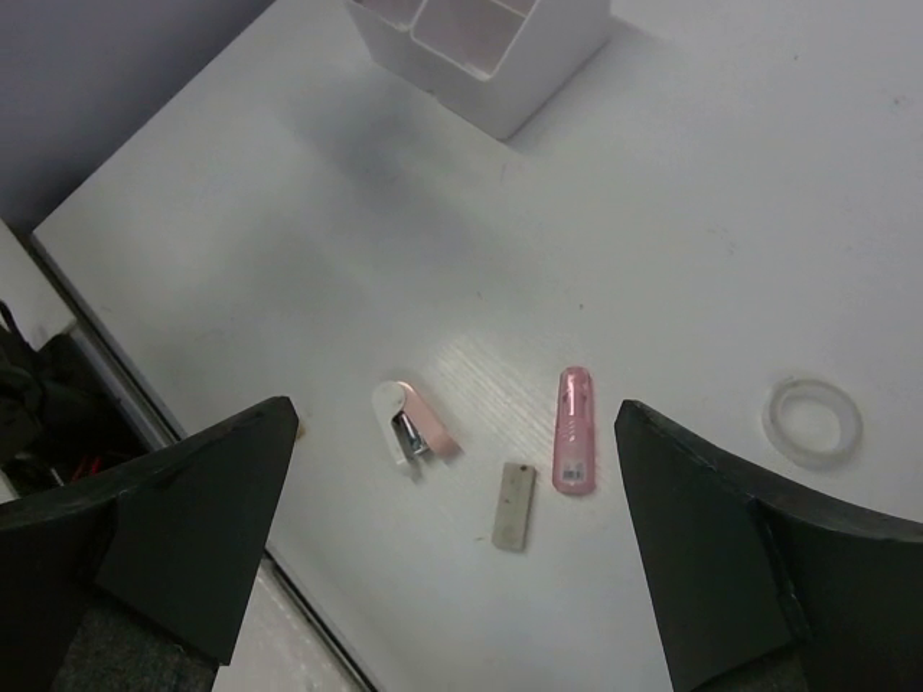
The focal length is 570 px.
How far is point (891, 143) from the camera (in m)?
0.404
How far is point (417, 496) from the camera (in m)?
0.395
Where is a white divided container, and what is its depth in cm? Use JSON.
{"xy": [492, 87], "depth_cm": 42.2}
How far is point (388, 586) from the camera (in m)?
0.379
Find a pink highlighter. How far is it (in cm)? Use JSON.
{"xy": [574, 431], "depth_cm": 38.0}
